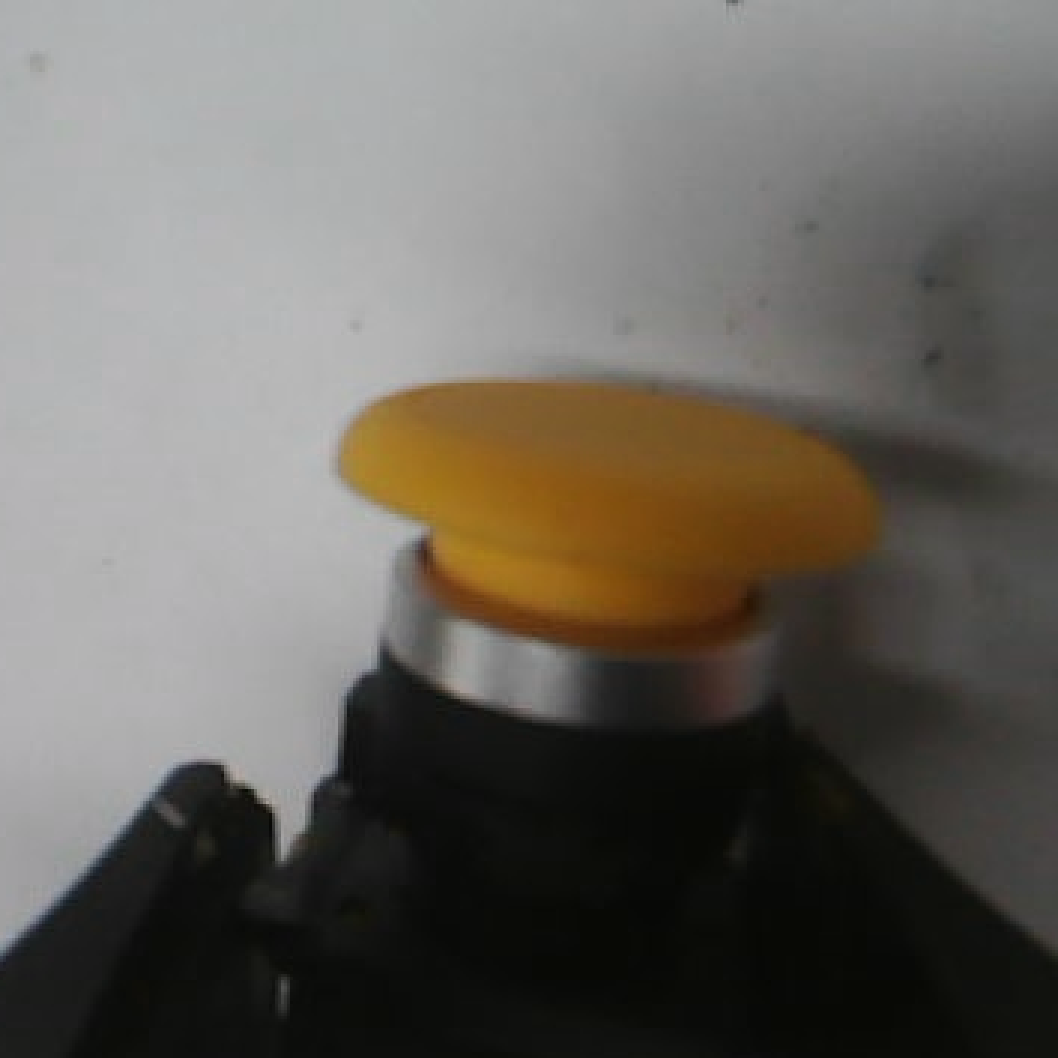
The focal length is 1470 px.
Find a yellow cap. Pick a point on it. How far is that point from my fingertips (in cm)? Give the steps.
Where the fingertips would meet: pixel (512, 871), depth ≈ 11.7 cm
Yellow cap: pixel (581, 503), depth ≈ 9.3 cm
Ahead = object depth − fingertip depth = 9.3 − 11.7 = -2.4 cm
Right of the fingertips ≈ 0.4 cm
Down from the fingertips ≈ -3.0 cm
Total distance = √(ahead² + right² + down²) = √((-2.4)² + 0.4² + (-3.0)²) = 3.9 cm
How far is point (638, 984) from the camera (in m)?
0.097
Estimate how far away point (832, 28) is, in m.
0.129
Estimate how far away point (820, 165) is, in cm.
13.1
